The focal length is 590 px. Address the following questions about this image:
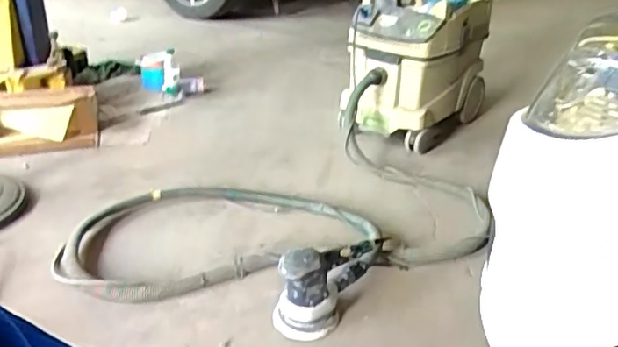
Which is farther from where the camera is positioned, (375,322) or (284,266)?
(375,322)

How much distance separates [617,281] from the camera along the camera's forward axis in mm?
951

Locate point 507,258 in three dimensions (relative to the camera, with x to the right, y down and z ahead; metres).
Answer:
(0.345, 0.147, 1.028)

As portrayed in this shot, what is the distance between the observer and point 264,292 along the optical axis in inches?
57.79

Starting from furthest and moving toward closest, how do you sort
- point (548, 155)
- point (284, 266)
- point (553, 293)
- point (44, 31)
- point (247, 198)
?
point (44, 31) > point (247, 198) > point (284, 266) > point (553, 293) > point (548, 155)

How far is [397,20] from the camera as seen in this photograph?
2.129 metres

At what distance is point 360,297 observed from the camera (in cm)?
148.6

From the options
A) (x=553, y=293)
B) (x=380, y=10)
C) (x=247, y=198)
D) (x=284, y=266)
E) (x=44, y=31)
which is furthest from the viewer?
(x=44, y=31)

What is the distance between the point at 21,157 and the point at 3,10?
2.352 feet

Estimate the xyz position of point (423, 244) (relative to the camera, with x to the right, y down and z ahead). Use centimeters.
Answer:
(32.6, 20.4, 169.0)

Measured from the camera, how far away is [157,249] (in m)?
1.641

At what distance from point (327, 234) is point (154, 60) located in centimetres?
143.4

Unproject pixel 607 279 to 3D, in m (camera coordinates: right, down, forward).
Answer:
(0.482, 0.171, 0.960)

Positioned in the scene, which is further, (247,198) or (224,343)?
(247,198)

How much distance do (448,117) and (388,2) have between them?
637 millimetres

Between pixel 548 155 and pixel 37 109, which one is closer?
pixel 548 155

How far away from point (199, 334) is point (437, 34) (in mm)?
1321

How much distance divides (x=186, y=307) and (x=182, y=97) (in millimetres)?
1485

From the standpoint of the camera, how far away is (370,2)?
2.215m

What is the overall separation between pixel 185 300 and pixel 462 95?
162.9 cm

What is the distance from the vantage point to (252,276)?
150.9cm

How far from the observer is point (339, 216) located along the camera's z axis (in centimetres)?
178.5

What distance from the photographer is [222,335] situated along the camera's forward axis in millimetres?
1347
